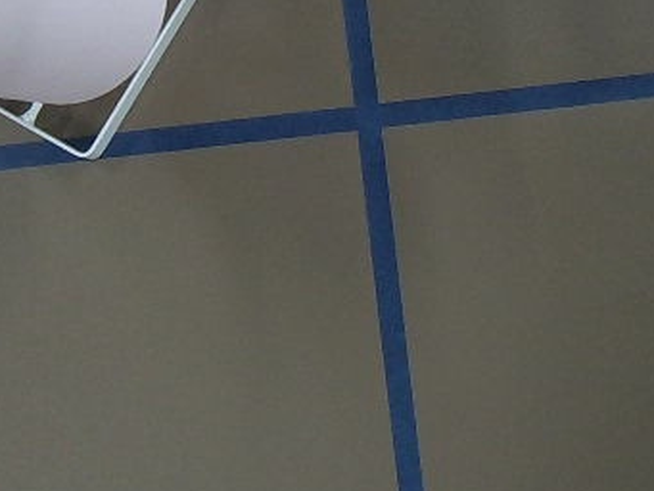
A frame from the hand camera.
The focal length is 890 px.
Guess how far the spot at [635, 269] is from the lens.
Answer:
Roughly 14.3 inches.
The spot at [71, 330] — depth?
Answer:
Roughly 14.3 inches.
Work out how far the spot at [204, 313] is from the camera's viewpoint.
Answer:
Roughly 14.3 inches.
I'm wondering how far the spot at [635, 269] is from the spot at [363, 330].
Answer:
Roughly 4.5 inches.
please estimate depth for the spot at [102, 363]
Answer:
Roughly 14.3 inches.
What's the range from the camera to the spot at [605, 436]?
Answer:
Roughly 14.3 inches.
